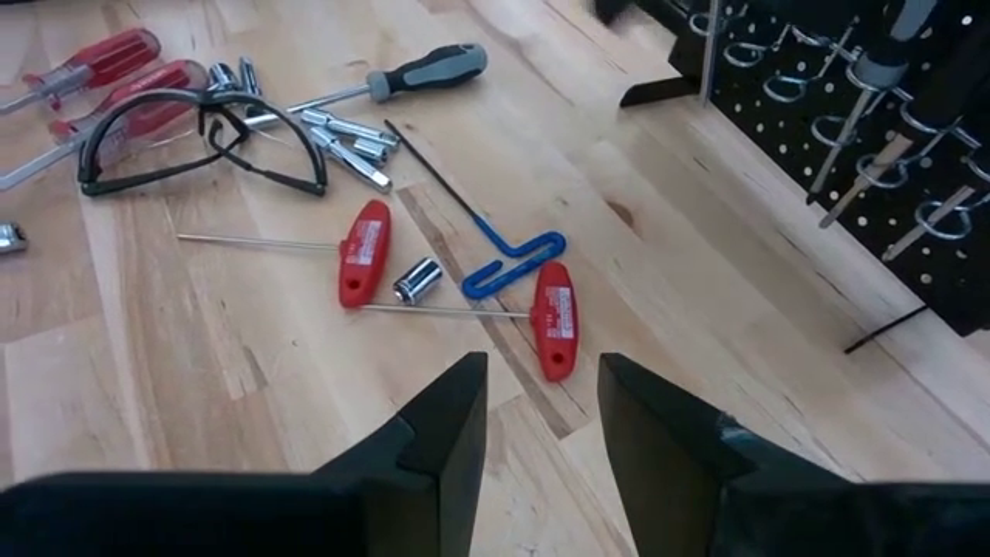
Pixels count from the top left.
How far in the gripper's pointing direction does the blue-handled hex key at <551, 242> lie beyond the fingertips? 0.222 meters.
If I want the jaws centered on the grey-handled screwdriver at <455, 62> vertically in the wrist view, how far up or down do I go? 0.080 meters up.
State the lateral offset of the blue-handled hex key at <551, 242> with respect to the gripper tips. 0.025 meters to the right.
Please report the left/right offset of the grey-handled screwdriver at <455, 62> from the gripper. 0.045 meters to the left.
Ignoring left-right and up-down, how far ahead of the fingers along the approach axis is the grey-handled screwdriver at <455, 62>? 0.340 meters.
